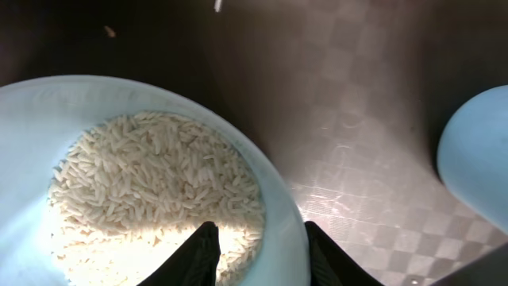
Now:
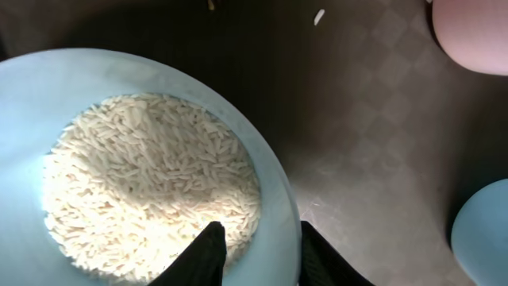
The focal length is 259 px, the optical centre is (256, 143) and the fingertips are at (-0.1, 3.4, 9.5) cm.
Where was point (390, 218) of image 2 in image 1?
[373, 175]
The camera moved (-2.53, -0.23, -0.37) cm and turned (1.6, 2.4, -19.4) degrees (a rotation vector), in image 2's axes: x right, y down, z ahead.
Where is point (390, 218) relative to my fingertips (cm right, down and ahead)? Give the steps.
Same point in image 1: (373, 175)
Lens distortion: small
Corrected for the turn = (373, 175) rotated by (-1.6, -2.4, 19.4) degrees = (343, 217)
Shift in x = 343 - 390 = -47 px
Pixels from centre = 343 - 256 = 87 px
Depth = (focal length * move right - pixels from centre * move ahead) / shift = (259 * (-2.53) - 87 * (-0.37)) / (-47) = (-655.27 - (-32.19)) / (-47) = -623.08 / (-47) = 13.3 cm
Right of the camera = (x - centre x) * depth / focal length = (390 - 256) * 13.3 / 259 = 6.9 cm
Down from the camera = (y - centre y) * depth / focal length = (218 - 143) * 13.3 / 259 = 3.9 cm
From the fingertips = (right, down, depth) - fingertips = (6.9, 3.9, 13.3) - (-0.1, 3.4, 9.5) = (7.0, 0.5, 3.8) cm
Between the fingers? no
